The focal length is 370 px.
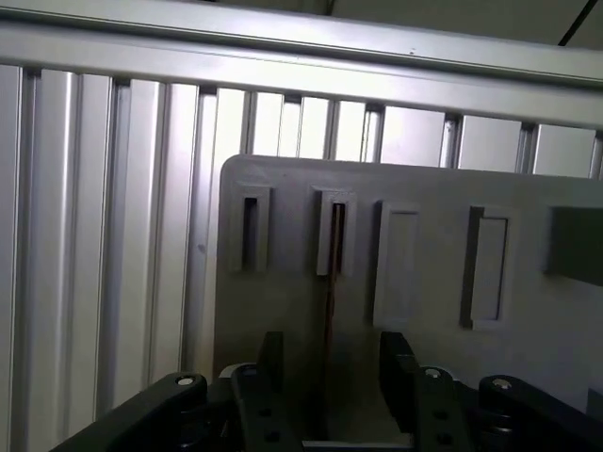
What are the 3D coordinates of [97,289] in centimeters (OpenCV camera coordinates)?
(-9.8, 2.9, 17.7)

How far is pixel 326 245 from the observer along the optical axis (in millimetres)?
160

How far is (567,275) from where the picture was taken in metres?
0.169

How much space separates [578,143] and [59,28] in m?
0.255

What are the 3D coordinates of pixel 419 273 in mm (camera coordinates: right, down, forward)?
(56, 21, 177)

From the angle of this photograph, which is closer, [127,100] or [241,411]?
[241,411]

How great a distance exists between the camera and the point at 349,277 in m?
0.174

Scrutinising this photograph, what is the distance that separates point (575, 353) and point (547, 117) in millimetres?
120

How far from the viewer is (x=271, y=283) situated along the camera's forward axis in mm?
173

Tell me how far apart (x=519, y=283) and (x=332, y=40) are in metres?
0.148

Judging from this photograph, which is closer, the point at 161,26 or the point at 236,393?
the point at 236,393

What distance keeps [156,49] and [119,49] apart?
1.7cm

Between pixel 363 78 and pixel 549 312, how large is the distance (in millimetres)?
148

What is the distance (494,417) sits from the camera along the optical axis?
0.327 ft

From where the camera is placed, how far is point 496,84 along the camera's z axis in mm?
183

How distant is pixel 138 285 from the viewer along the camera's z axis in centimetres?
17.8

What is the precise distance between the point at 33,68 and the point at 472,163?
21.1cm

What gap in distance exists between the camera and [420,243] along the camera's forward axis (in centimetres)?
17.5

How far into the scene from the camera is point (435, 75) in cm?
18.2

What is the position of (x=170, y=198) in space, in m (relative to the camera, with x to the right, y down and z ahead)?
(-0.062, -0.015, 0.176)
